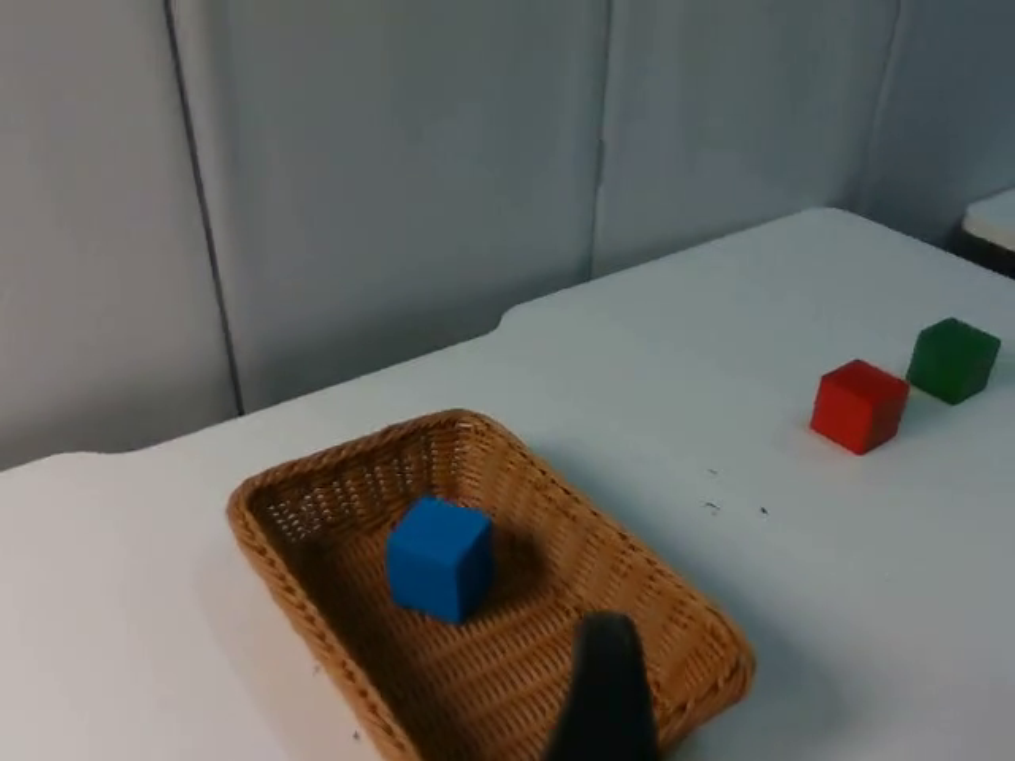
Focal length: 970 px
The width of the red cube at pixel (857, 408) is seven centimetres.
